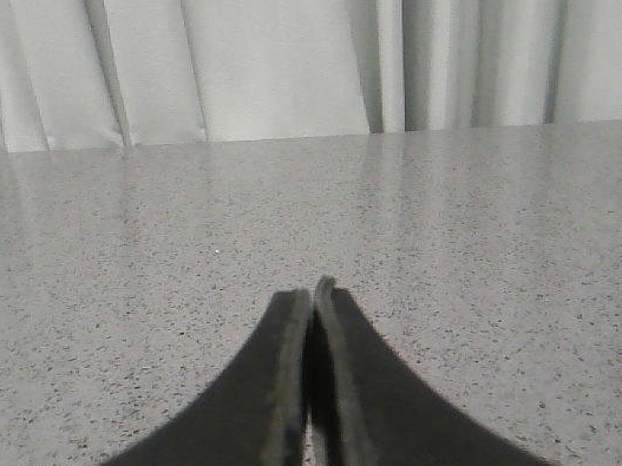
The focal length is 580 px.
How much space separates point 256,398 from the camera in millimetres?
77

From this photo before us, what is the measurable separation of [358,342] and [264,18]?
1.967ft

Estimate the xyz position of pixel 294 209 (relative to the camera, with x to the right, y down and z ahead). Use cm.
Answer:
(-1.3, -1.9, 46.5)

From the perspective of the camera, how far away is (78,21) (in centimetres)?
61.4

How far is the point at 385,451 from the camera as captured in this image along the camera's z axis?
65 millimetres

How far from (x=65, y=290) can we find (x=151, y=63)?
1.182 feet

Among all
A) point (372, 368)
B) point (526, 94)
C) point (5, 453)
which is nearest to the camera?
point (372, 368)

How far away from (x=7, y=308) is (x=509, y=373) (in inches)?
10.77

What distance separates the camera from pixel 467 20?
67.5 cm

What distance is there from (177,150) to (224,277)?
331 mm

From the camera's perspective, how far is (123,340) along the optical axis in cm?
30.3

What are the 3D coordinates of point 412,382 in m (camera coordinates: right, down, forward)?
(0.014, 0.021, 0.083)

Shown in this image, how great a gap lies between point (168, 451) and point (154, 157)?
0.596m

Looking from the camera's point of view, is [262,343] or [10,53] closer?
[262,343]

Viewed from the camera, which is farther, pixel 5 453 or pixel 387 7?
pixel 387 7

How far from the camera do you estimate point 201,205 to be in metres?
0.483

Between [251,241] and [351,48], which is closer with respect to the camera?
[251,241]

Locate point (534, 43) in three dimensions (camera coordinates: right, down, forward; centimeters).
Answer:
(26.2, -22.3, 67.0)

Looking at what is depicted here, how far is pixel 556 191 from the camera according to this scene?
18.95 inches

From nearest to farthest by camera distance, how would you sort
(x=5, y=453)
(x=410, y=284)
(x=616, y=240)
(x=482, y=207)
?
1. (x=5, y=453)
2. (x=410, y=284)
3. (x=616, y=240)
4. (x=482, y=207)

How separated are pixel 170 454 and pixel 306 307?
0.170ft

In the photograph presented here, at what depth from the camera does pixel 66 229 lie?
1.471 feet

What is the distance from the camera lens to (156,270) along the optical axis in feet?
1.231
